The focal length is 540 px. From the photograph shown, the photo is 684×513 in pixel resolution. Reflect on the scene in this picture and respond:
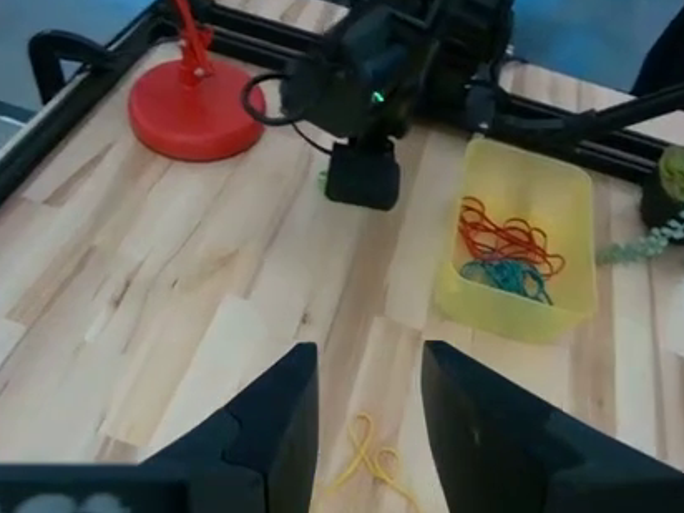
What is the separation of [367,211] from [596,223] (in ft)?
0.858

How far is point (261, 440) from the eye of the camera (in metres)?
0.065

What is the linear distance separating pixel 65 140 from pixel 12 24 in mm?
1915

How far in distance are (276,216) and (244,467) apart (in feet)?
1.593

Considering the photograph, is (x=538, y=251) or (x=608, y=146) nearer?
(x=538, y=251)

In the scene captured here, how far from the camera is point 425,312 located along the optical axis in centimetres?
49.5

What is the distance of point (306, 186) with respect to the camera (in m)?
0.568

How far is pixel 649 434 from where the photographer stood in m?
0.456

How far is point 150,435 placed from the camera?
388mm

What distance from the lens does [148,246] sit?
0.489 metres

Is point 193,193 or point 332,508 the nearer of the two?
point 332,508

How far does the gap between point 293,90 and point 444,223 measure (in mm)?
245

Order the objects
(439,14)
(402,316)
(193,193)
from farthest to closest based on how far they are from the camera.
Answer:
(193,193) → (402,316) → (439,14)

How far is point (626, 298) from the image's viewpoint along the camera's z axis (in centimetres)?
54.6

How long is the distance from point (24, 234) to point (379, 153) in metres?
0.324

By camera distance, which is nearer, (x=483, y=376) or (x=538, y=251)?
(x=483, y=376)

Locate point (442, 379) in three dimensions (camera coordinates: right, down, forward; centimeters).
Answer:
(1.7, 2.1, 9.2)

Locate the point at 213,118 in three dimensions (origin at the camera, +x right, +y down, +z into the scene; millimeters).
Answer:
(-136, -145, 568)

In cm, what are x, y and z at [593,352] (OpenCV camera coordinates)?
(23.2, 8.9, 49.9)

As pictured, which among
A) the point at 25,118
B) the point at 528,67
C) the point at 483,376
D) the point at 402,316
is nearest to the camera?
the point at 483,376

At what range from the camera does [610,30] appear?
2.657 m

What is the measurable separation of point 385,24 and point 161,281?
279 millimetres

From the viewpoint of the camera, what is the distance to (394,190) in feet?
1.487
